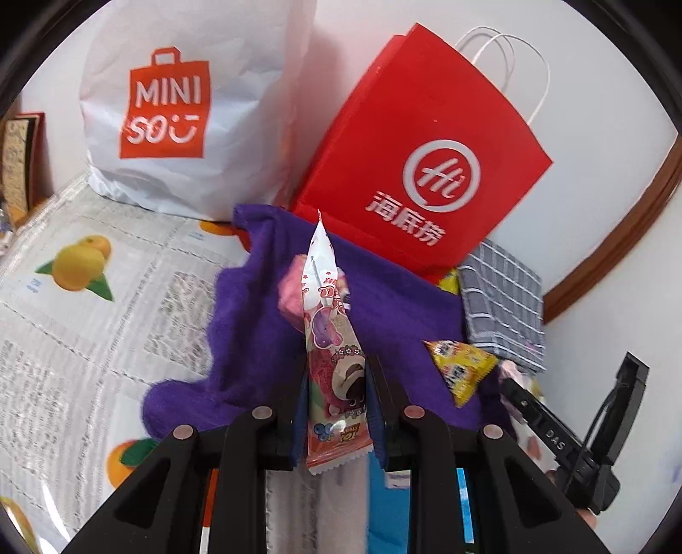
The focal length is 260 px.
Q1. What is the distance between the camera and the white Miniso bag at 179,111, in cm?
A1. roughly 14.3cm

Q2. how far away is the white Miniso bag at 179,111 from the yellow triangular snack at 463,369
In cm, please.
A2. roughly 36.9cm

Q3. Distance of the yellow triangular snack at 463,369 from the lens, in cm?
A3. roughly 25.7cm

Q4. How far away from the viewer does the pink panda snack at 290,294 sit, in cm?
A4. roughly 20.0cm

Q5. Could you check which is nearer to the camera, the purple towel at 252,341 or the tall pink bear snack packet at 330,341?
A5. the tall pink bear snack packet

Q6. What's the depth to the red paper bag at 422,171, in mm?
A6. roughly 230mm

